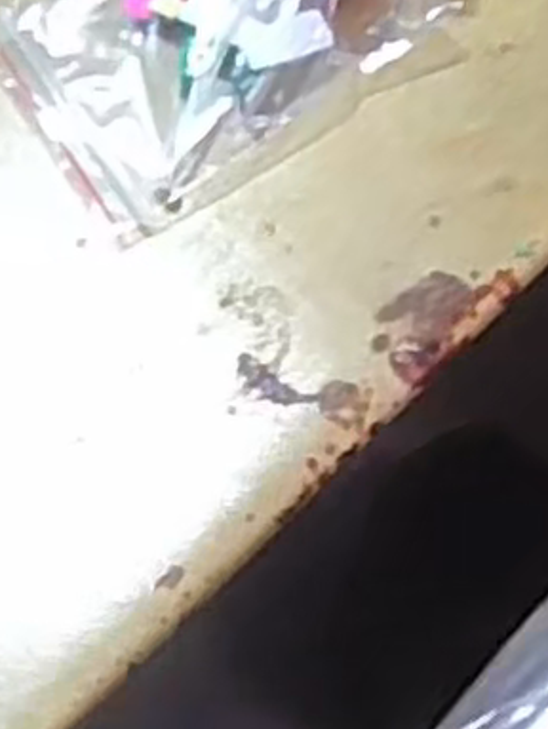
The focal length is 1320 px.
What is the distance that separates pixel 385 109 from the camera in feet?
1.219

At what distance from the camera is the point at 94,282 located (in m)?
0.353

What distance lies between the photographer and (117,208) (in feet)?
1.174

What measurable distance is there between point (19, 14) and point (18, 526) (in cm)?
14.8

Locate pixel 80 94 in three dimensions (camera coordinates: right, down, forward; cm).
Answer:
(-5.4, -7.6, 36.4)

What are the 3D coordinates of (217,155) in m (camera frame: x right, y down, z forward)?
(-0.016, -0.058, 0.362)

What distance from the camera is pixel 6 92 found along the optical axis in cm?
36.8

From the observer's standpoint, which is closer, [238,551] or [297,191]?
[238,551]

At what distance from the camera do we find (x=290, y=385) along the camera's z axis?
34.1 centimetres

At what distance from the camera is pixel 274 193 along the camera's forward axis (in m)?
0.363

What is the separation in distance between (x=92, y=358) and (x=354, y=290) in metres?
0.072

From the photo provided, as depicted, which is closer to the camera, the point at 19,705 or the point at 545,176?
the point at 19,705

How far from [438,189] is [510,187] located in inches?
0.76

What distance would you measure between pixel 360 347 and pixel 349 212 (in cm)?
4.0

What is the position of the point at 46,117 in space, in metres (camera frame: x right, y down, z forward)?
(-0.064, -0.069, 0.363)

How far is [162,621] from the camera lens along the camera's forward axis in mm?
322

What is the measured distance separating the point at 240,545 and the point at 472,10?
0.561 ft

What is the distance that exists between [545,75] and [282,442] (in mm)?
132

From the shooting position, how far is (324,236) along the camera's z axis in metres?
0.358

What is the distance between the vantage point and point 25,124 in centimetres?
36.5

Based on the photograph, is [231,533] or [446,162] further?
[446,162]
